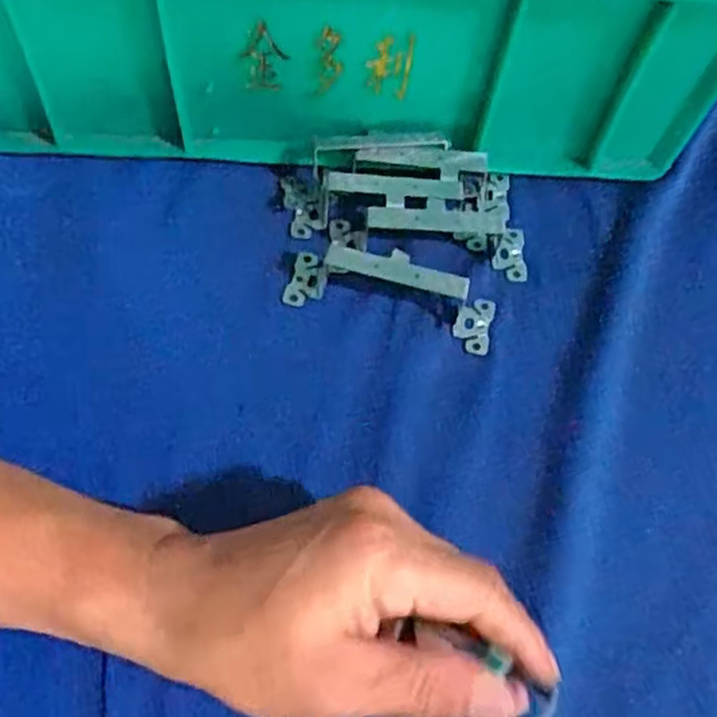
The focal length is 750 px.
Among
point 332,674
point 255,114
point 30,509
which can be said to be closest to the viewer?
point 332,674

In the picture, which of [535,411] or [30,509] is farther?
[535,411]

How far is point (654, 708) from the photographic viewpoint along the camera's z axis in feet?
0.97

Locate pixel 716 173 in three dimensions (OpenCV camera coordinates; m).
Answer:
(0.210, -0.108, 0.437)

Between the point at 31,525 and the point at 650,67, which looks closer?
the point at 31,525

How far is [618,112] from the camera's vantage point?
0.39 metres

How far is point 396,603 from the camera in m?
0.24

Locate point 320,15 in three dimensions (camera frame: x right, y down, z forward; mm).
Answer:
(-17, -154, 336)

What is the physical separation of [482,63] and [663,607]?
0.872ft

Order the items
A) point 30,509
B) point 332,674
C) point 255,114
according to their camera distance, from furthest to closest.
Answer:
point 255,114 > point 30,509 > point 332,674

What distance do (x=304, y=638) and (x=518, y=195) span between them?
27.9 centimetres

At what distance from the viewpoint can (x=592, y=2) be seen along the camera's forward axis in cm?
33.3

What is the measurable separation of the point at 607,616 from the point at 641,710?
0.121 ft

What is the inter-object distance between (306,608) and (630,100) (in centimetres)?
30.3

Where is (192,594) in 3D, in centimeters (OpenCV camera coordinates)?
(-5.5, 7.9, 24.9)

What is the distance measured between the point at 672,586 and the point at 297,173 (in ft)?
0.91

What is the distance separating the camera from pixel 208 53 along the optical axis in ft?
1.17

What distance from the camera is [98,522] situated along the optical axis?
0.28m

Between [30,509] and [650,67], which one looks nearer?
[30,509]

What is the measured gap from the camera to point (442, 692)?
24.4 centimetres

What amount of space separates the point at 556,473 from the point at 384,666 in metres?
0.14

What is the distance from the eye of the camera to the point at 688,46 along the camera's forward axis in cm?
35.6

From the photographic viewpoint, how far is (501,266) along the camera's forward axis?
0.40 meters
